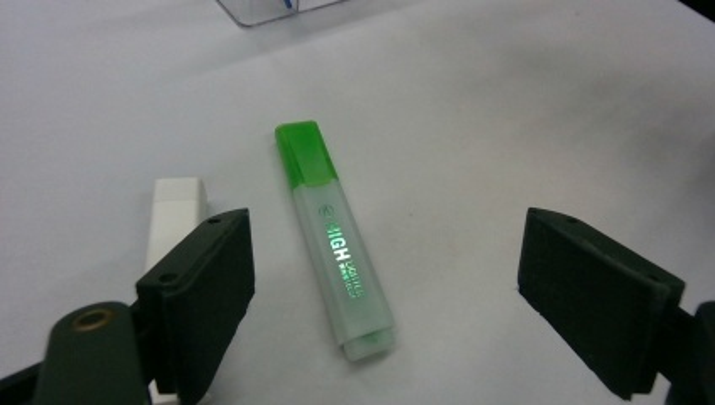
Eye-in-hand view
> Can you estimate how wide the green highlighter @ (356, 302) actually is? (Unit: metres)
Best guess: 0.023 m.
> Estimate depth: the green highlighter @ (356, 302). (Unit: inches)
It's 6.0 in away.
